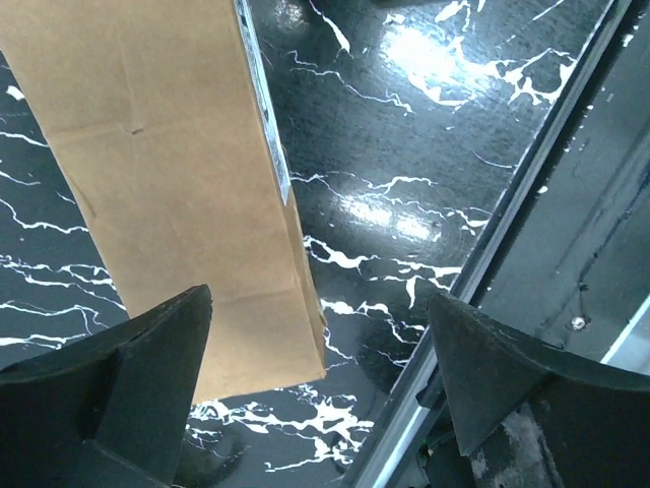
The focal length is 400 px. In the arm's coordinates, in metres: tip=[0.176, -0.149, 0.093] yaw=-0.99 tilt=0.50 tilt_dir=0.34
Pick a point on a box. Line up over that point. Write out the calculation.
Box: at (145, 92)
Going straight down, the gripper lands at: (304, 224)
Error right in the image ~ -0.056 m
Error up in the image ~ 0.073 m
Image right, in the arm's axes = (cos(yaw), sin(yaw)) = (cos(-0.99), sin(-0.99)) = (0.549, -0.836)
Image up, in the arm's axes = (-sin(yaw), cos(yaw)) = (0.836, 0.549)
Move = error right * image right + error up * image up = -0.056 * (0.549, -0.836) + 0.073 * (0.836, 0.549) = (0.030, 0.087) m
New position = tip + move = (0.176, -0.149) + (0.030, 0.087) = (0.206, -0.062) m
Distance to move = sqrt(0.030**2 + 0.087**2) = 0.092 m
Lined up before moving (within 0.02 m)? 0.092 >= 0.02, so no
